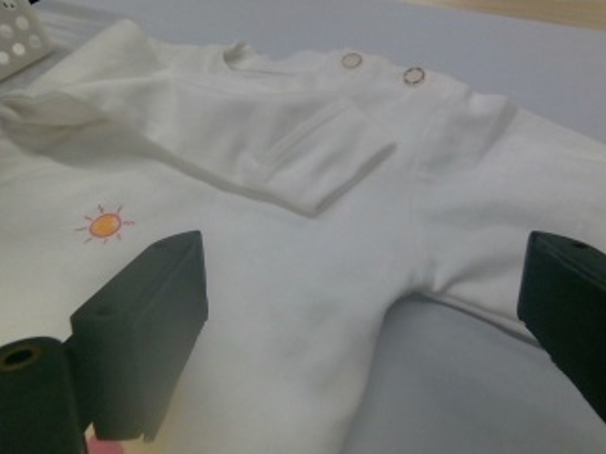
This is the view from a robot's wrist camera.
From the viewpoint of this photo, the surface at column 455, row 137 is 195 mm away.
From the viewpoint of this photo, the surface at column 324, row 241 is 177 mm away.
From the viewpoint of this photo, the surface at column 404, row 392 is 136 mm away.
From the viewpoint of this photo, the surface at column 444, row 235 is 166 mm away.
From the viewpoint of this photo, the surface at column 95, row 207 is 218 mm away.
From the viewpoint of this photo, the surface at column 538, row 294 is 88 mm away.
